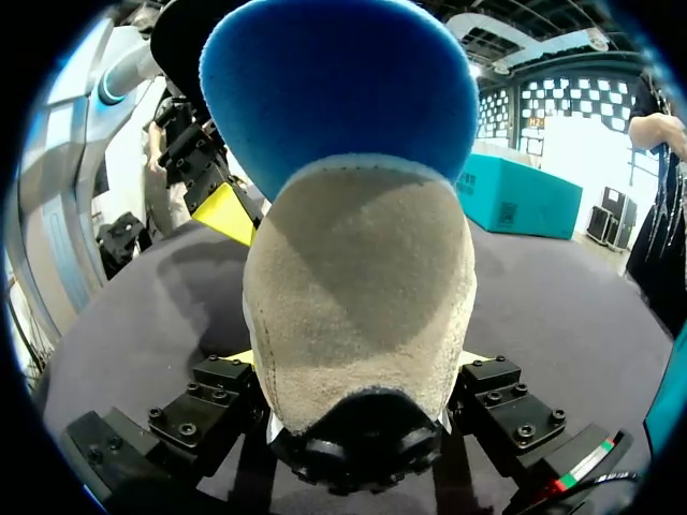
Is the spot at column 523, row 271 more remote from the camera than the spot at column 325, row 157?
Yep
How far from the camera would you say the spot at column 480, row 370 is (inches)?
About 2.7 in
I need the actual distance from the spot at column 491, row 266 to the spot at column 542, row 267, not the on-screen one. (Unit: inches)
About 4.1 in
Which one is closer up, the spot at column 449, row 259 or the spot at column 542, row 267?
The spot at column 449, row 259
